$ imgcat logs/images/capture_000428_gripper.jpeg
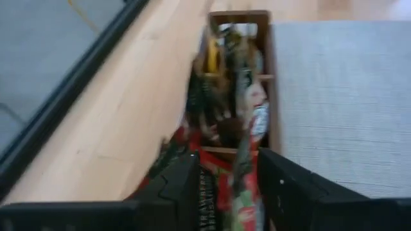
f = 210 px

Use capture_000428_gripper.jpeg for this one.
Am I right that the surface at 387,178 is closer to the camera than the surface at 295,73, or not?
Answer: Yes
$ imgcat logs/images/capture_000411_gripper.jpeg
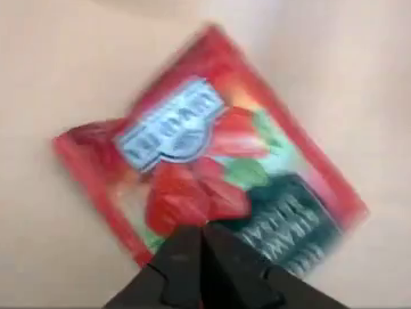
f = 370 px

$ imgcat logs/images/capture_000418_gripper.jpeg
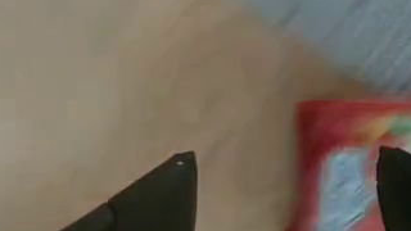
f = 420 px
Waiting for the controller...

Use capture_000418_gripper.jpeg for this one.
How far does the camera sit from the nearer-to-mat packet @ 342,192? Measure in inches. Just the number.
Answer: 5.1
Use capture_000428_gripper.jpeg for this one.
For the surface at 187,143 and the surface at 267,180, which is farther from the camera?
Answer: surface at 187,143
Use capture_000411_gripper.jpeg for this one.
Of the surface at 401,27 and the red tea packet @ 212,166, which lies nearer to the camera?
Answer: red tea packet @ 212,166
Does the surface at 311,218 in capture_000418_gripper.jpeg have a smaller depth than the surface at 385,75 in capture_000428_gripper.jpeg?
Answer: Yes
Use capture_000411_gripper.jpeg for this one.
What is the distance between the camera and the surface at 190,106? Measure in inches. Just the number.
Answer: 4.6
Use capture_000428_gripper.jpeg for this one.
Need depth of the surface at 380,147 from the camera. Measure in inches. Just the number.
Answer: 7.4
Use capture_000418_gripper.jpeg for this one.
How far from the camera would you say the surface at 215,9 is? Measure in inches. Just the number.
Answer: 4.8
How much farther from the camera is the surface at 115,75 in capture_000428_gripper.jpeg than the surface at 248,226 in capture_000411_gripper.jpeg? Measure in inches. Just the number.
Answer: 6.8
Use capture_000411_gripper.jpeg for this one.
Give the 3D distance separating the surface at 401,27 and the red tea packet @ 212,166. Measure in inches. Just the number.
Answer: 3.5
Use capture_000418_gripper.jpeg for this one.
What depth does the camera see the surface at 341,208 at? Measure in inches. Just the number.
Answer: 5.3
